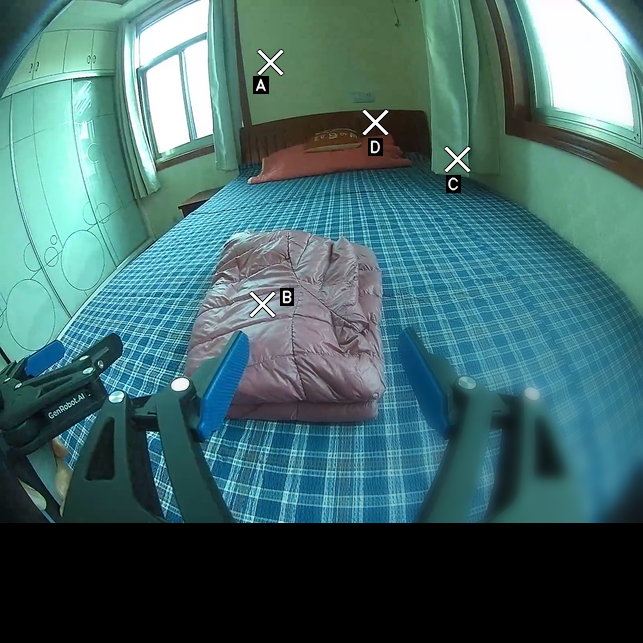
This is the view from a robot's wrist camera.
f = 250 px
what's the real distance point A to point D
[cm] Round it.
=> Best guess: 101 cm.
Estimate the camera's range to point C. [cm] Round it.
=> The depth is 83 cm.
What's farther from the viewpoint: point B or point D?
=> It's point D.
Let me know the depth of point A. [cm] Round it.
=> Approximately 144 cm.
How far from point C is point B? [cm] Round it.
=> Best guess: 94 cm.
